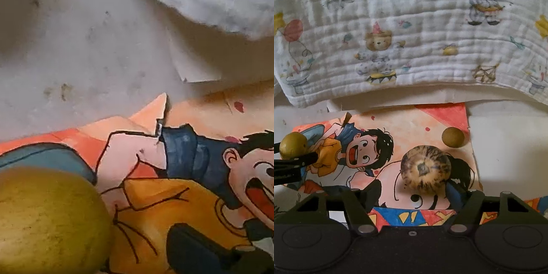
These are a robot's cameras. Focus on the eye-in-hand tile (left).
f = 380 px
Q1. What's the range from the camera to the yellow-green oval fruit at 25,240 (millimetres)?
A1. Looks like 110 millimetres.

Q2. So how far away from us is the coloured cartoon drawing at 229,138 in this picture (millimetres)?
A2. 230 millimetres.

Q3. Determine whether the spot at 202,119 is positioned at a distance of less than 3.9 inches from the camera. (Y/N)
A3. N

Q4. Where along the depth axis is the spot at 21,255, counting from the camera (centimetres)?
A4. Depth: 11 centimetres.

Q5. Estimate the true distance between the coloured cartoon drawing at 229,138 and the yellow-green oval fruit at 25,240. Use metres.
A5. I get 0.15 metres.

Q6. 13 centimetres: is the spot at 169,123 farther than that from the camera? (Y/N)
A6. Y

